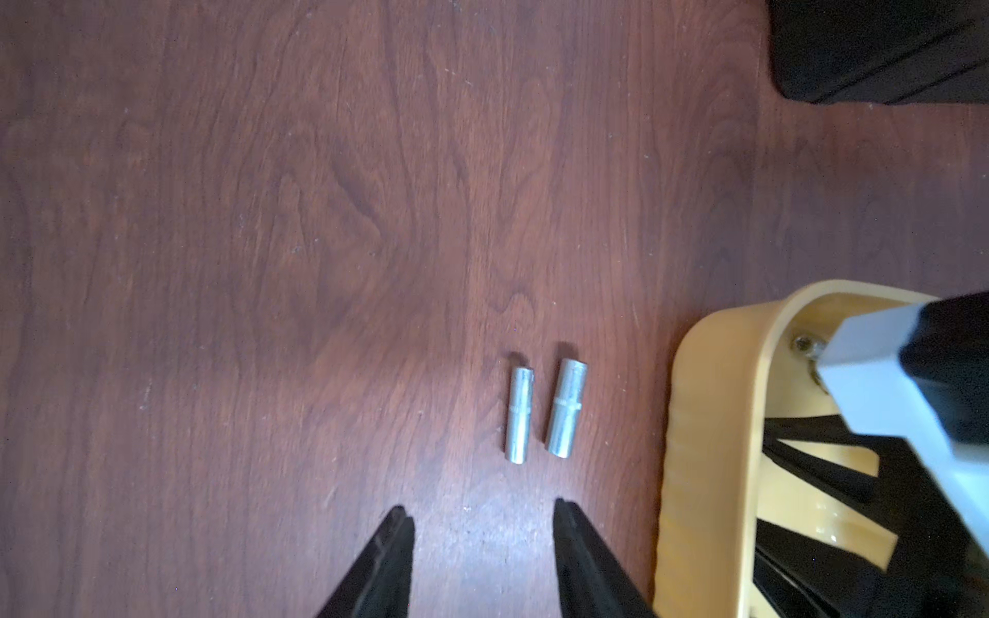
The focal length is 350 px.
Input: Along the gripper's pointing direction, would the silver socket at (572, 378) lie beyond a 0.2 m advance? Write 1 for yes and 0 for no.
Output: 0
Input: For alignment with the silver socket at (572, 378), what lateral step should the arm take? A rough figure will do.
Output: Right 0.04 m
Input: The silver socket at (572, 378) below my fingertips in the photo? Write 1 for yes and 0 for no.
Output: 0
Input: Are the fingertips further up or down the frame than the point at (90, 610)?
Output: Up
